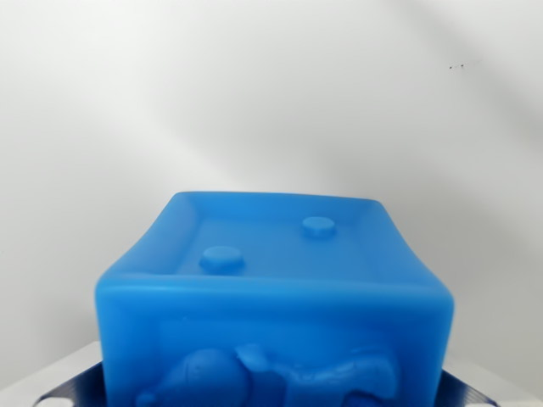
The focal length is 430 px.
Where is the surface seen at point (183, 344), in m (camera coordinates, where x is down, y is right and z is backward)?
(0.023, -0.015, -0.070)

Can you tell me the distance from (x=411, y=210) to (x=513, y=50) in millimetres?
45

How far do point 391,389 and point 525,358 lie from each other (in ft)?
0.26

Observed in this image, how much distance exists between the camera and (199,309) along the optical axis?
68mm

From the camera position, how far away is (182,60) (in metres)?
0.10

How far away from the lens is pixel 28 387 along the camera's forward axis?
78 millimetres

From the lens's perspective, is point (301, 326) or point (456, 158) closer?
point (301, 326)

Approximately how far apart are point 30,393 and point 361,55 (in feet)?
0.32

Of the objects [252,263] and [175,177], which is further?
[175,177]

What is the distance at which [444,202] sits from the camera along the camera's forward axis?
0.11m

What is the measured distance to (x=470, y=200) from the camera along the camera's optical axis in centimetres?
11.3

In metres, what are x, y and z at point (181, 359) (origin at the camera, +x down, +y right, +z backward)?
(0.026, -0.016, -0.072)

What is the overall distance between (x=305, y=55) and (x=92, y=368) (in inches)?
3.24

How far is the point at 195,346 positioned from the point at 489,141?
0.09 m

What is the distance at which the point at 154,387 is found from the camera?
7.3cm

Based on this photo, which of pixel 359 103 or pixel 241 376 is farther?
pixel 359 103

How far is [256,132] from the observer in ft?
0.35

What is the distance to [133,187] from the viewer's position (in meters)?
0.11

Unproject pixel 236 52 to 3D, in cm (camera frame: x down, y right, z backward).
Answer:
(-3.6, -1.0, -10.3)

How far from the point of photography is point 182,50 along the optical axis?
0.10 metres
